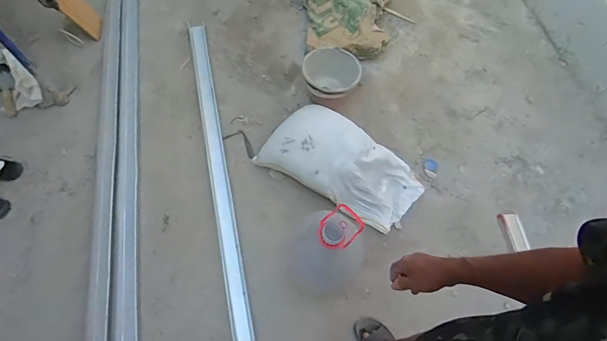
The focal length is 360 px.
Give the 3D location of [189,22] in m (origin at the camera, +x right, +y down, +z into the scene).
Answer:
(-0.614, -0.797, 1.922)

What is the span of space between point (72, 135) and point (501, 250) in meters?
2.060

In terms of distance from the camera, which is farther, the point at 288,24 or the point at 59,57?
the point at 288,24

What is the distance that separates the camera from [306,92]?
5.827 feet

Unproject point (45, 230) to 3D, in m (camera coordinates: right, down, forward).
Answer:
(-1.082, 0.253, 1.497)

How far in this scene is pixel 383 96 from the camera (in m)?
1.796

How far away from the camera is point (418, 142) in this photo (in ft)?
5.527

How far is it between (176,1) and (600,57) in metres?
2.218

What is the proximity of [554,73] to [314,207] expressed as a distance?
4.957ft

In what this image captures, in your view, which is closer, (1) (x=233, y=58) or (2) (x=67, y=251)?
(2) (x=67, y=251)

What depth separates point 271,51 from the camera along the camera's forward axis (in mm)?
1895

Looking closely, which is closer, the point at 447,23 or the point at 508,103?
the point at 508,103

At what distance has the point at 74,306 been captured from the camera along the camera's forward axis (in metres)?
1.414

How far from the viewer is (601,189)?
5.425ft

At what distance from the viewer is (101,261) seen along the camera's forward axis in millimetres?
1489

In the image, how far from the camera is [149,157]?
1.677 m

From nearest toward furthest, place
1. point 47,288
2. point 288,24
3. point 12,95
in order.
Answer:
1. point 47,288
2. point 12,95
3. point 288,24

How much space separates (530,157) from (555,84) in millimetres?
493

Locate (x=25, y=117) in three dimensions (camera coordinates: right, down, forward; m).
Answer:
(-1.335, -0.254, 1.713)

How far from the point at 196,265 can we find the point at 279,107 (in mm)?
810

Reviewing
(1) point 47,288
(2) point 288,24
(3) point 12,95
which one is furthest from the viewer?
(2) point 288,24

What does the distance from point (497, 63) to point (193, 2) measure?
168.3 centimetres

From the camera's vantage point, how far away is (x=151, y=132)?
5.674ft
